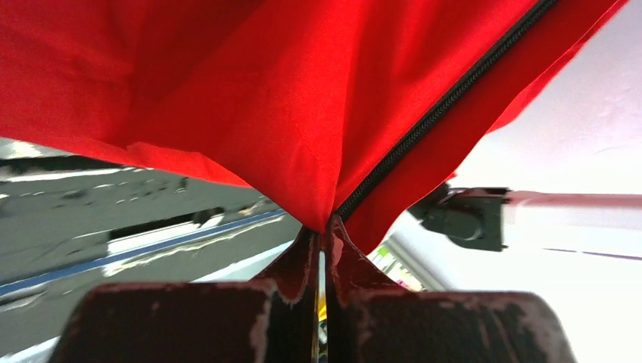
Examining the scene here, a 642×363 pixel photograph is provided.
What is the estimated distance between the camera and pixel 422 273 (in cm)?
78.9

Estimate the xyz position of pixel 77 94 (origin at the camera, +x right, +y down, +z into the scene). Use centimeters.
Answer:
(-8.3, -2.9, 10.8)

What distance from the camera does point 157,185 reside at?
0.163 meters

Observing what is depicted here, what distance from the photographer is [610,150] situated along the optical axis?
55.8 cm

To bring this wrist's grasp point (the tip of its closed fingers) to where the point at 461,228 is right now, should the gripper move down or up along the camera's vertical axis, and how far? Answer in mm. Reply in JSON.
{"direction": "down", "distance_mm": 36}

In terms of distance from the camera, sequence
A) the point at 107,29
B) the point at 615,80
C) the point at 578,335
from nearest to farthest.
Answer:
the point at 107,29 → the point at 615,80 → the point at 578,335

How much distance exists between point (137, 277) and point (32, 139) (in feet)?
0.375

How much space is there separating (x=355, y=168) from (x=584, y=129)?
0.617 m

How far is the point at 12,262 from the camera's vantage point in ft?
0.436

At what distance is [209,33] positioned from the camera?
0.406 feet

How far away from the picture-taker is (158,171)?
15.7cm

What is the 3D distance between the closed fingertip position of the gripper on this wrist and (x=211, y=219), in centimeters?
9.8

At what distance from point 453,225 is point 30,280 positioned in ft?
1.222

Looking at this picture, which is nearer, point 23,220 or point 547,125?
point 23,220

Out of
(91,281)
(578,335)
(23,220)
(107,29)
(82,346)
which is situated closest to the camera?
(82,346)

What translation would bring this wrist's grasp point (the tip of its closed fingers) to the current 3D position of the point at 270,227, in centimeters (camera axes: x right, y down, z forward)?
(-4.5, 2.0, 13.0)

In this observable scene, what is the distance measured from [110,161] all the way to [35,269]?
6.3cm

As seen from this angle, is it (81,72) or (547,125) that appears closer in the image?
(81,72)

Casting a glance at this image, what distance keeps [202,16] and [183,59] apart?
17mm

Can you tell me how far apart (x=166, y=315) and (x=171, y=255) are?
19.4 cm

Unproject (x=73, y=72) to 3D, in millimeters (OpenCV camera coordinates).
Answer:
(-81, -35, 104)

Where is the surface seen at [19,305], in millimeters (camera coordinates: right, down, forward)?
(-139, 56, 147)

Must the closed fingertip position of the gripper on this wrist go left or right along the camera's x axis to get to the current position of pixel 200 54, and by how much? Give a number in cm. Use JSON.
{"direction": "left", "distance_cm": 4.7}

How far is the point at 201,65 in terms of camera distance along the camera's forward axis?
127 millimetres

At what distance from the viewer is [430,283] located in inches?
30.67

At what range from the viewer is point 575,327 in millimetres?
627

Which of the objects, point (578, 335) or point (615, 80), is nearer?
point (615, 80)
